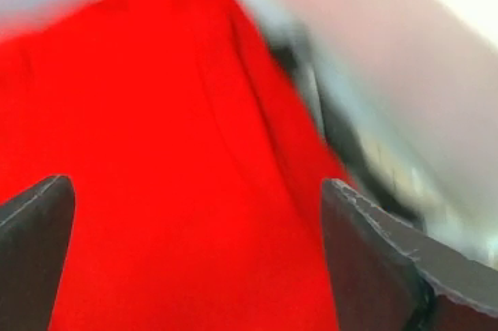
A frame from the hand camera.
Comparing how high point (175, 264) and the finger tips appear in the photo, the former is lower.
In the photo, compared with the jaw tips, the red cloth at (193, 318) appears lower.
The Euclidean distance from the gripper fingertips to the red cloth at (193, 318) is 0.15 m.
